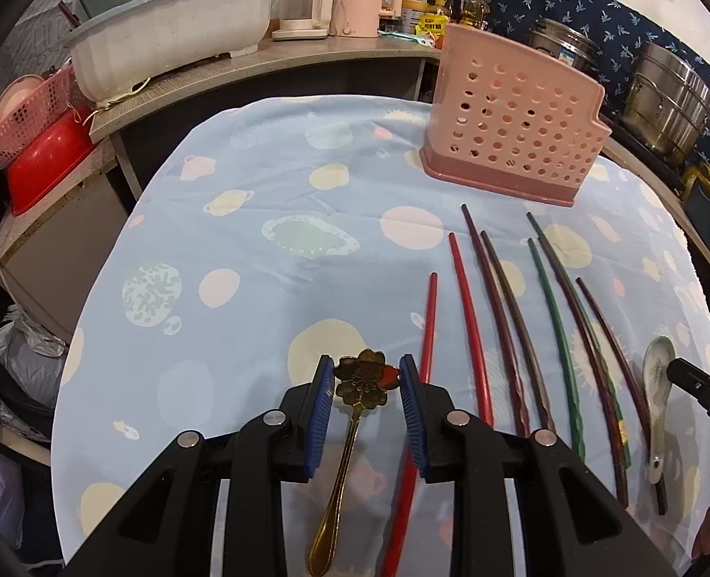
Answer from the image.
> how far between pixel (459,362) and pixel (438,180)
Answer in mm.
173 mm
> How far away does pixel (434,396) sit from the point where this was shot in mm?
88 mm
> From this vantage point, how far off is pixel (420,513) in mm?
110 mm
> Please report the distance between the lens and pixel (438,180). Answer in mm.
252 mm
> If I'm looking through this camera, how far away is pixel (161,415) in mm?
128 mm
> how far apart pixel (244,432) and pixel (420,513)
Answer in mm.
103 mm
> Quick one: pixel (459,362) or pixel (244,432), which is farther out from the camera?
pixel (459,362)
